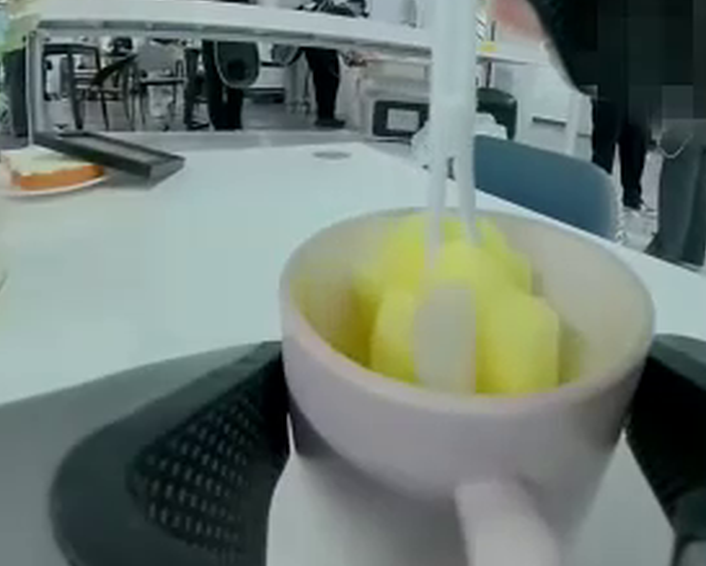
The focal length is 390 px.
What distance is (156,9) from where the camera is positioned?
69.1 centimetres

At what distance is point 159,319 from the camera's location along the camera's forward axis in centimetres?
23.6

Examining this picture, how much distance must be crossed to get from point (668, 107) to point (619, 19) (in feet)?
0.09

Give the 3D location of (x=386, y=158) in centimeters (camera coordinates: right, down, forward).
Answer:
(4.8, -19.6, 60.4)

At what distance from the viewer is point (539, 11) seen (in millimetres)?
72

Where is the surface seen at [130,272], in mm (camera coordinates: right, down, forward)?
(-156, -1, 278)

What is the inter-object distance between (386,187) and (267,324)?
289mm

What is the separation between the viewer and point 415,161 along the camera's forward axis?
1201 mm

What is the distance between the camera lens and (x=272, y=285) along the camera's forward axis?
274mm

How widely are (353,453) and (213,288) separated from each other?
22.0 cm

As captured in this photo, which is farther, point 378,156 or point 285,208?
point 378,156

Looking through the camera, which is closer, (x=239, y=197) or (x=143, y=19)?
(x=239, y=197)

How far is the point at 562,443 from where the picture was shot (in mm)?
56

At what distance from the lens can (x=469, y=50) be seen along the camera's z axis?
0.08m

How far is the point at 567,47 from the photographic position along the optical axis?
0.252ft

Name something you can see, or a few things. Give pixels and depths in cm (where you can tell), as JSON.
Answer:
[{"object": "pale mug", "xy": [427, 412], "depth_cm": 5.6}, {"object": "plate", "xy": [37, 189]}]

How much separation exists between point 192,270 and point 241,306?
6.2 cm

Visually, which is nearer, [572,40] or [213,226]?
[572,40]
